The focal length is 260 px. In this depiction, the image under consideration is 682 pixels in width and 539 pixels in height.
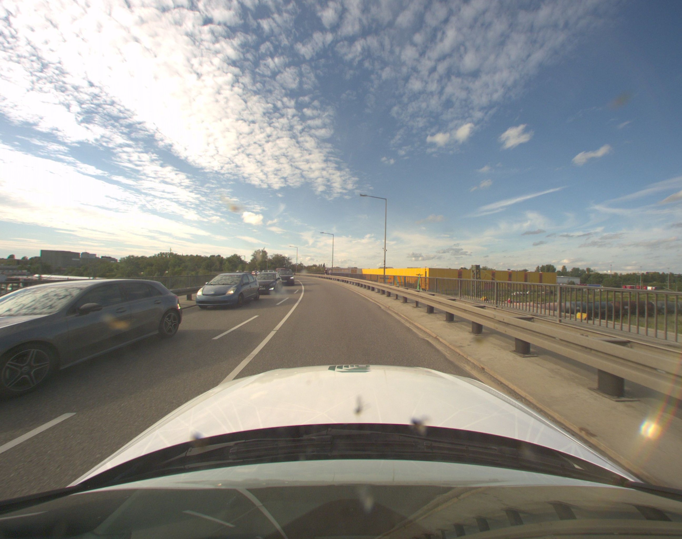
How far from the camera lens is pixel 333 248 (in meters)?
50.3

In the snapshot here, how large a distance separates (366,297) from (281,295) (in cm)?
569

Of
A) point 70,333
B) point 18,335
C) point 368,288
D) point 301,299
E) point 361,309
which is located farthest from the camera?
point 368,288

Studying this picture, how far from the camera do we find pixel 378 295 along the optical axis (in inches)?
546

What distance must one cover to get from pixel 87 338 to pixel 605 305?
9.80 meters

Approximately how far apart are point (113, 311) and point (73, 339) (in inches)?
29.9

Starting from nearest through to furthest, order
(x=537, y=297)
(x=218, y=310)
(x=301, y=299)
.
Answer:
(x=537, y=297) → (x=218, y=310) → (x=301, y=299)

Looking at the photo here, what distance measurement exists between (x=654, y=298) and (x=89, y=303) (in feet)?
35.4

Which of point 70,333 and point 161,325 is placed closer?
point 70,333

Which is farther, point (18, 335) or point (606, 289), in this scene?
point (606, 289)

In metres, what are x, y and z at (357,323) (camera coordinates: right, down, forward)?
(0.34, 1.54, 7.13)

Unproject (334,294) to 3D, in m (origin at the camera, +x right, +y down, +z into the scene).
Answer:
(-0.72, 1.65, 16.22)

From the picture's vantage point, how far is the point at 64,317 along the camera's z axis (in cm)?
381

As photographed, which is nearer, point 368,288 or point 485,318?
point 485,318

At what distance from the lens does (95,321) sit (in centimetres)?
416

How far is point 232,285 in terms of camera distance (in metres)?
11.0

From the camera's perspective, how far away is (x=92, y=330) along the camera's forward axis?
13.7 ft

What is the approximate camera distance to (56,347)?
3.66 metres

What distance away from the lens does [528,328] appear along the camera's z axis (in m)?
3.62

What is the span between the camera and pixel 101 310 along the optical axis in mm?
4441

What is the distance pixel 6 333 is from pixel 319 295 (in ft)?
41.5

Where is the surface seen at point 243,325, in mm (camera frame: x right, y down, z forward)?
(-2833, 1573, 7062)

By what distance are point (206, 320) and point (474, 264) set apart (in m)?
15.1
